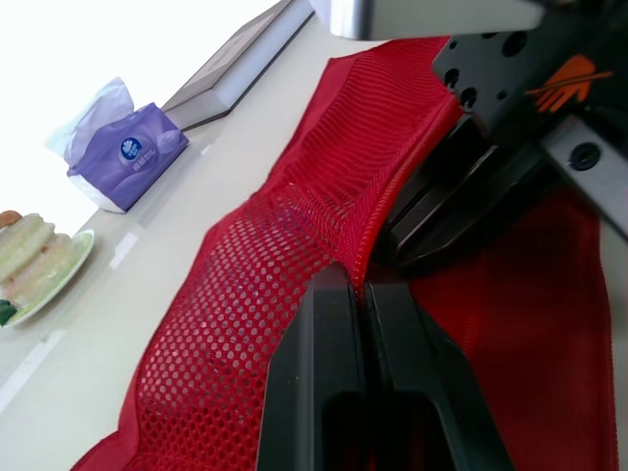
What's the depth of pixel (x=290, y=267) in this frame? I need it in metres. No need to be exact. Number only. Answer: 0.13
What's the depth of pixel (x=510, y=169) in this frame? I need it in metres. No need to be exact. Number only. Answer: 0.11
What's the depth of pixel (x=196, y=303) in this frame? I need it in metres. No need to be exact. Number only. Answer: 0.15
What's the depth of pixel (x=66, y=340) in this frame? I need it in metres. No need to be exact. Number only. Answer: 0.28
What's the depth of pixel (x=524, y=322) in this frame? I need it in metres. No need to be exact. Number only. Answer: 0.11
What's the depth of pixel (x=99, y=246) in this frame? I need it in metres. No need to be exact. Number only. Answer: 0.40
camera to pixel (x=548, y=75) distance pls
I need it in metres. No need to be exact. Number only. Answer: 0.08
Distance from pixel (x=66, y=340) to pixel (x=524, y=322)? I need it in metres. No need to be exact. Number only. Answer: 0.30
